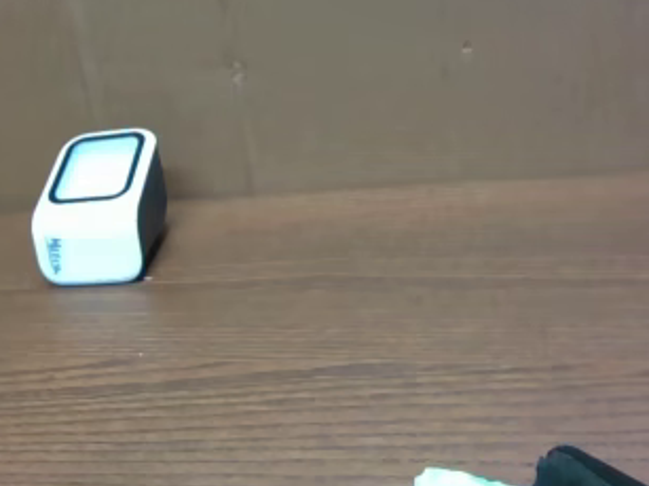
closest to lens, the spot at x=26, y=470 or the spot at x=155, y=98 ... spot at x=26, y=470
depth at the spot at x=216, y=206 (inches) ... 25.3
the spot at x=578, y=119 camera range (inches) ... 23.3
depth order the spot at x=267, y=387 vs the spot at x=595, y=89 - farther ... spot at x=595, y=89
point-to-point distance the spot at x=595, y=89–the spot at x=552, y=121 (inches) ... 1.5
depth reading for the spot at x=552, y=121 (inches) ... 23.4
